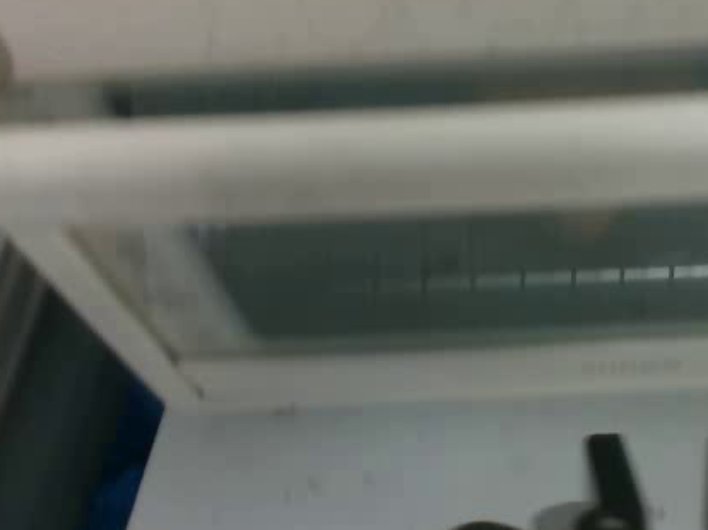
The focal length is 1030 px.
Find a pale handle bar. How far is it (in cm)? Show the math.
Location: (517, 159)
Edge pixels: (498, 106), (503, 210)
Span in the image = √((503 - 498)² + (210 - 106)²) = 104 px
Actual span ≈ 2.4 cm
Depth = focal length · actual span / span in the image = 1030 · 2.4 / 104 = 23.8 cm
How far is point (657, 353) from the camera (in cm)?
50.2
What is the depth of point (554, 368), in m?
0.506
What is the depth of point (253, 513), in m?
0.497
